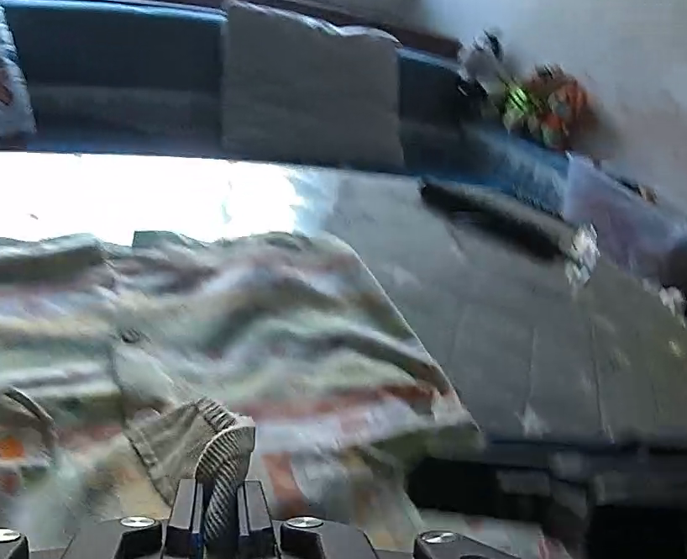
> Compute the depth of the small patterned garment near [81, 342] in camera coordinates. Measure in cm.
Depth: 29.5 centimetres.
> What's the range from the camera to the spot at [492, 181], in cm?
Depth: 209.3 centimetres.
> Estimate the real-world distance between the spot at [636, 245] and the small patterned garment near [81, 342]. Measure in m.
Just about 1.540 metres.
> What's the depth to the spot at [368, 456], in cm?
Somewhere near 26.4 centimetres.
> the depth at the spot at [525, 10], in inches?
I'd say 86.7 inches.
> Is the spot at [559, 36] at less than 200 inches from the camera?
yes
